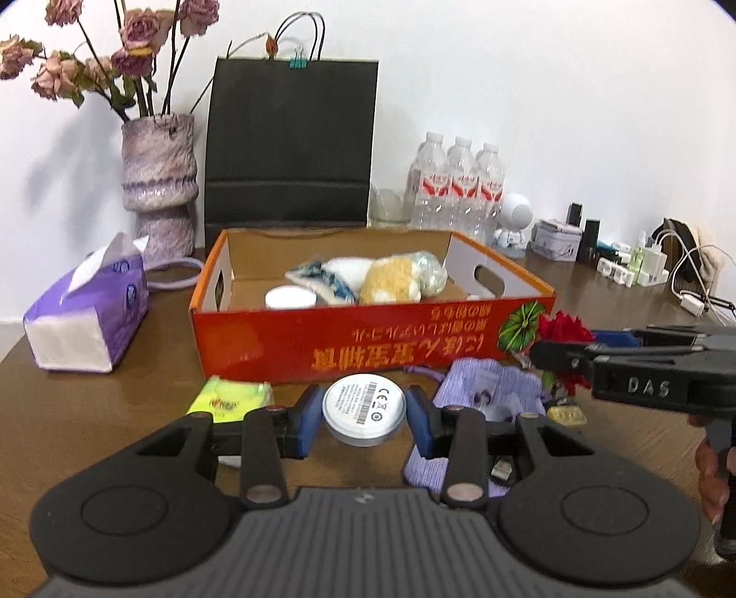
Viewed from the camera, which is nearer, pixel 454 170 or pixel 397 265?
pixel 397 265

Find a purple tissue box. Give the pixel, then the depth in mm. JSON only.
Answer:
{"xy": [88, 318], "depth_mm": 217}

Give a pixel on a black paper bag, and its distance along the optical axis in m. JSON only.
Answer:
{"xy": [290, 143], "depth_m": 0.458}

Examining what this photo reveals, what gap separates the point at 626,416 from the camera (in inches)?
9.61

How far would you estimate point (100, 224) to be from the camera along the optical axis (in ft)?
1.69

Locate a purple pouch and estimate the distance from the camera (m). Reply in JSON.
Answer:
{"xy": [488, 387], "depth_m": 0.256}

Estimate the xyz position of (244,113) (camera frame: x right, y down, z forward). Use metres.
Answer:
(-0.178, -0.285, 0.421)

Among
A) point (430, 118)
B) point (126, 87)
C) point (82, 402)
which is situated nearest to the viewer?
point (82, 402)

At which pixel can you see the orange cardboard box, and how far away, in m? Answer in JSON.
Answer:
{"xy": [368, 336], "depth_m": 0.261}

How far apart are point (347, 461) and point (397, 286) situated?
0.17m

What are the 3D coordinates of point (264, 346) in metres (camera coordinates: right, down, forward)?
(-0.074, 0.027, 0.241)

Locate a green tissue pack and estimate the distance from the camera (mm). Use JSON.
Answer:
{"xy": [230, 400], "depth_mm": 215}

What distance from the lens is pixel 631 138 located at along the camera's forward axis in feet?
2.23

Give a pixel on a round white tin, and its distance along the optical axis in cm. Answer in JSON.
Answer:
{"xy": [365, 407], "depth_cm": 14.3}

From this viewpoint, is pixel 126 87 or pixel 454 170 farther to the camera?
pixel 454 170

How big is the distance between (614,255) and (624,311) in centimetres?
33.7

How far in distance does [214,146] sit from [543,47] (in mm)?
731

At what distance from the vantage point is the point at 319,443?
21.6 centimetres

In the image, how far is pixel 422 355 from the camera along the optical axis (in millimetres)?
287

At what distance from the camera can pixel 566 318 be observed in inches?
7.65

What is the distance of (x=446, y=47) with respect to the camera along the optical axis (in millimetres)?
515

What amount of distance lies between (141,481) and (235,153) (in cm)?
49.1

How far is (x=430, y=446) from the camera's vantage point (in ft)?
0.33
